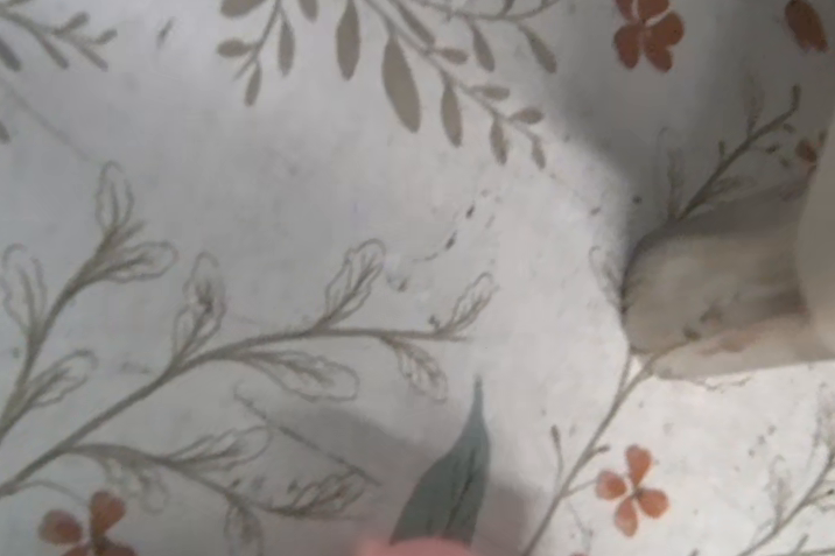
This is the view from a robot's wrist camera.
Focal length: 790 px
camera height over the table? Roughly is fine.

0.12m

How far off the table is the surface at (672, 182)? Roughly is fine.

0.00m

